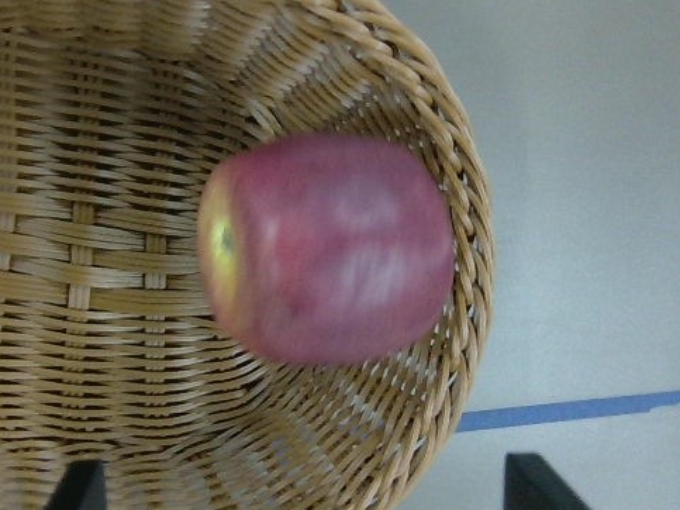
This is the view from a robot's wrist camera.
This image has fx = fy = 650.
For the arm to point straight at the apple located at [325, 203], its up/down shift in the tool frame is 0.061 meters up.
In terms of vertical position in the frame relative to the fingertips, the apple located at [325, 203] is further up.
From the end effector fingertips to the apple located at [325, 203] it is 0.092 meters.
